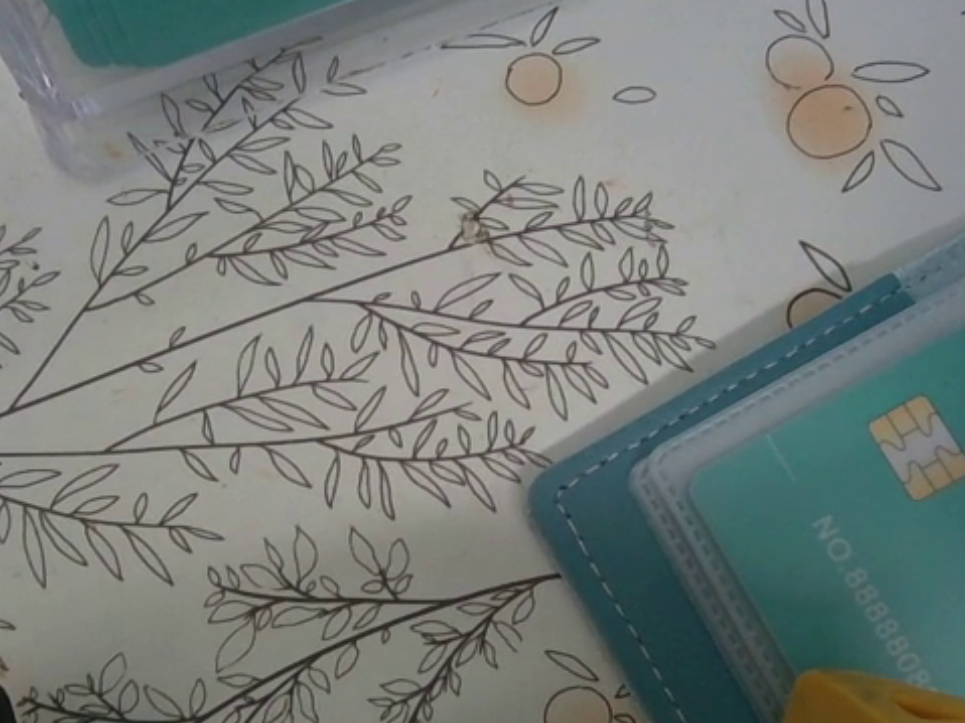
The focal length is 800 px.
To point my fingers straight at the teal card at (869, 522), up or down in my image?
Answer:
Up
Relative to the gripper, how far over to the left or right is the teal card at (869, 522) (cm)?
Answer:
5.8 cm right
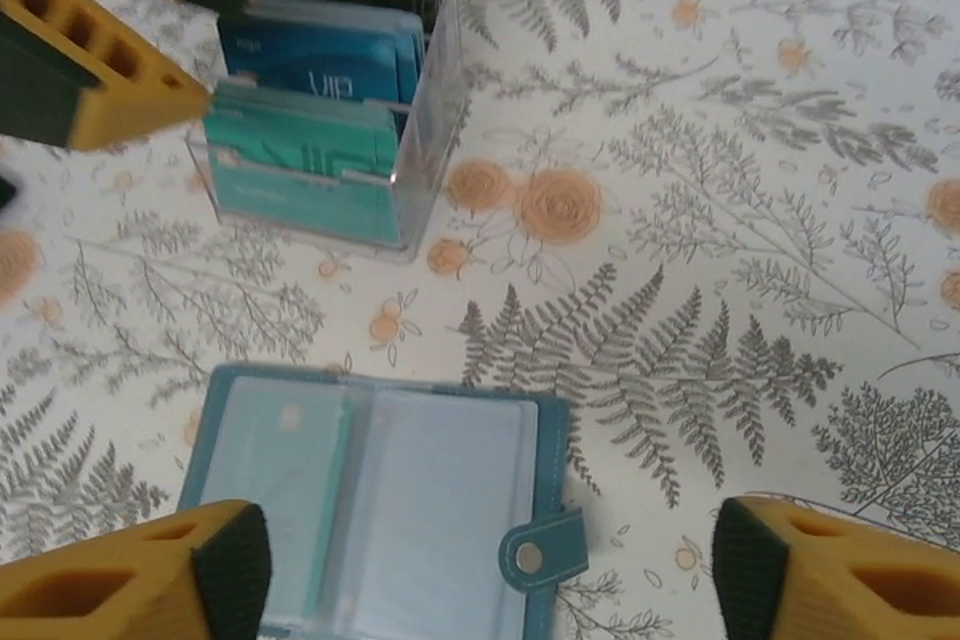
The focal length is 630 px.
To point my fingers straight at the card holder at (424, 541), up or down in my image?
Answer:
Down
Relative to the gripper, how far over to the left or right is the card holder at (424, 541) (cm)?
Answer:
2.5 cm left
